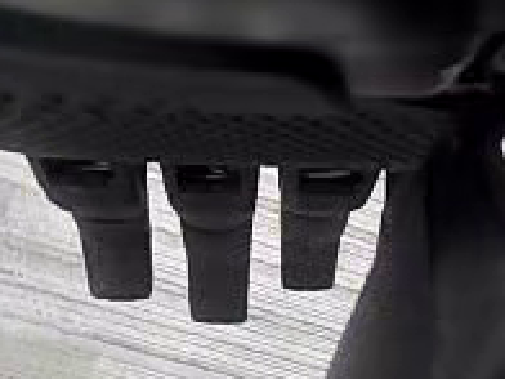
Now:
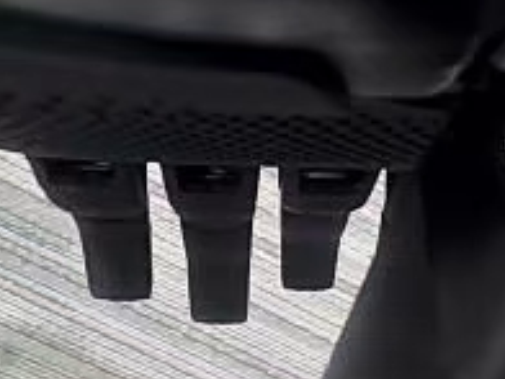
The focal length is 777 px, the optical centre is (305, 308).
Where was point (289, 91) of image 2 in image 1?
on the gripper
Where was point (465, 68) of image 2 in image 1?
on the gripper
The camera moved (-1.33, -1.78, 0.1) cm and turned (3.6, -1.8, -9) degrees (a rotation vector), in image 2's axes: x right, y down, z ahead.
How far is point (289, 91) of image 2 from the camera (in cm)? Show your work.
Match in image 1: it moves with the camera, so can't triangulate
Estimated depth ≈ 6.6 cm
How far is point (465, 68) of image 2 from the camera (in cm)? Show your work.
Match in image 1: it moves with the camera, so can't triangulate
Estimated depth ≈ 6.3 cm
